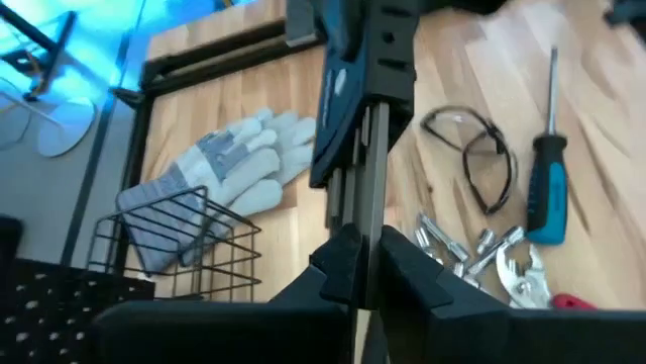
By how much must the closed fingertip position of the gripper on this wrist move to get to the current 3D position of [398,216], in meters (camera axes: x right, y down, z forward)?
(0.076, 0.019, 0.282)

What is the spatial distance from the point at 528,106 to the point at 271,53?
0.403m

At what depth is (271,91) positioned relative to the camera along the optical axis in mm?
538

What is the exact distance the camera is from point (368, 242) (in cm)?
9.5

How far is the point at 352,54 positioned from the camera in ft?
0.441

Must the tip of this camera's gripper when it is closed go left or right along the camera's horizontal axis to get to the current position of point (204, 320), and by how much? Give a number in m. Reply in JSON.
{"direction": "left", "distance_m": 0.023}

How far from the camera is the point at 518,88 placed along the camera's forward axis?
0.417 metres

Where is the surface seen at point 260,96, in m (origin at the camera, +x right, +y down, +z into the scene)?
(-0.107, -0.146, 0.539)

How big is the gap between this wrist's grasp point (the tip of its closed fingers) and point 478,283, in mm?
276

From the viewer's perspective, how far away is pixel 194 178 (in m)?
0.464

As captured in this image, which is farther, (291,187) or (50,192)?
(50,192)

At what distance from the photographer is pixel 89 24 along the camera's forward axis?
2313 millimetres

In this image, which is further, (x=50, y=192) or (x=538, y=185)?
(x=50, y=192)

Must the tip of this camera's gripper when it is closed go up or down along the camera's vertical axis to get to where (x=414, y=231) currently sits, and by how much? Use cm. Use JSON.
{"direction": "down", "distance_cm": 3.4}

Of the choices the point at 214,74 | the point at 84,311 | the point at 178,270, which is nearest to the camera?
the point at 84,311

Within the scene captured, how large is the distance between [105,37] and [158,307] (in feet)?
9.138

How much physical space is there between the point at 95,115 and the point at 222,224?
1.888 metres

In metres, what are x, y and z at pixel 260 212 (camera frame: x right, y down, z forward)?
(-0.089, 0.037, 0.447)

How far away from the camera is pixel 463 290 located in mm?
63

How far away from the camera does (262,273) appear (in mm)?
409

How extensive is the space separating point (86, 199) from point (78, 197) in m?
0.062

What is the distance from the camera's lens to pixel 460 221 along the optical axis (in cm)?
36.8

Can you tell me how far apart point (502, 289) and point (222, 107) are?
48.2 centimetres

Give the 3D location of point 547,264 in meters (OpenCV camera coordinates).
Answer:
(0.224, 0.080, 0.327)

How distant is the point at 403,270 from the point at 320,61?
1.684 ft

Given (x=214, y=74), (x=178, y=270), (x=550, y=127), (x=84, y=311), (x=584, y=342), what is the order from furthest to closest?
(x=214, y=74) > (x=178, y=270) > (x=550, y=127) > (x=84, y=311) > (x=584, y=342)

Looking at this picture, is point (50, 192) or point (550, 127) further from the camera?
point (50, 192)
